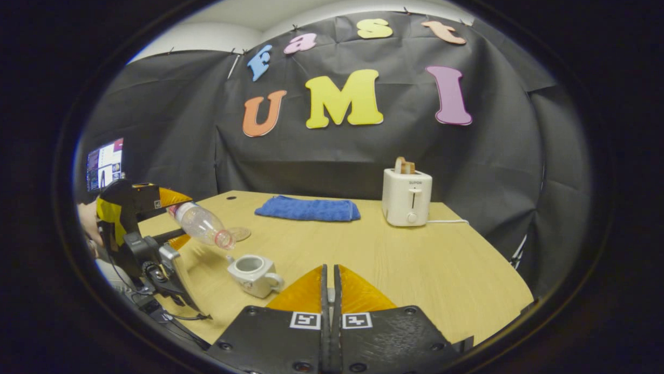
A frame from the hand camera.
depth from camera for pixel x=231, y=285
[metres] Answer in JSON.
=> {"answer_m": 0.21}
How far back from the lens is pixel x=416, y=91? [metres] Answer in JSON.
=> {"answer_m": 0.52}
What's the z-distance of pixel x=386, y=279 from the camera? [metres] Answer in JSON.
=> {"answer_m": 0.24}
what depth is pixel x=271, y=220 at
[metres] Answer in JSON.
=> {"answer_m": 0.51}
